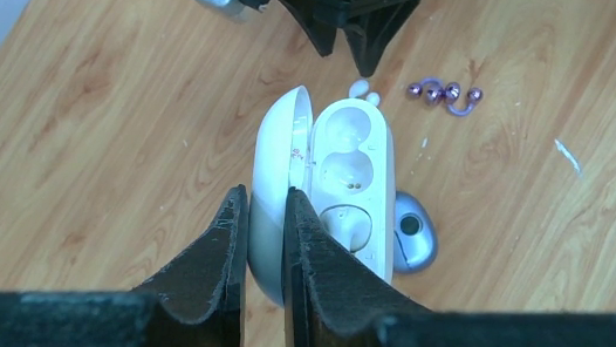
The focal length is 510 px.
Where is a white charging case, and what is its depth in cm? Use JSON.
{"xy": [328, 157], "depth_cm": 15.5}
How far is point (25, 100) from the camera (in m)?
0.564
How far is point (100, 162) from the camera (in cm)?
51.0
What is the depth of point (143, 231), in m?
0.472
